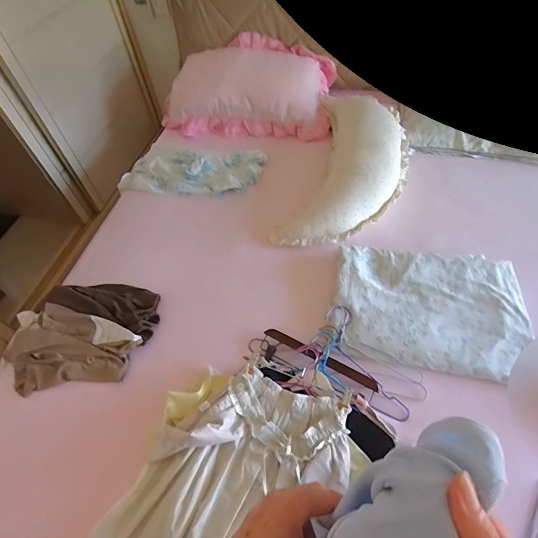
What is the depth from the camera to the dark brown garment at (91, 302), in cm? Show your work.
Edges: (51, 290), (159, 322)
Physical size parallel to the image plane ≈ 33.5 cm
Size in pixels = √((159 - 51)² + (322 - 290)²) = 113 px
Focal length ≈ 350 px
Depth = focal length × physical size / size in pixels = 350 × 33.5 / 113 = 103.8 cm
